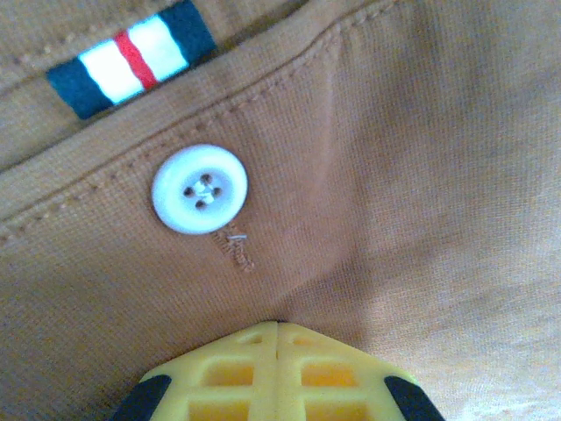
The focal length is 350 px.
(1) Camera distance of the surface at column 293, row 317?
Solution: 3.3 inches
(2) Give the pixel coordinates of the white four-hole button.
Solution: column 200, row 189
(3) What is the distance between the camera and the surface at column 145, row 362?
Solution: 2.8 inches
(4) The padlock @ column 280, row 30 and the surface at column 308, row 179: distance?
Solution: This photo doesn't show any padlock.
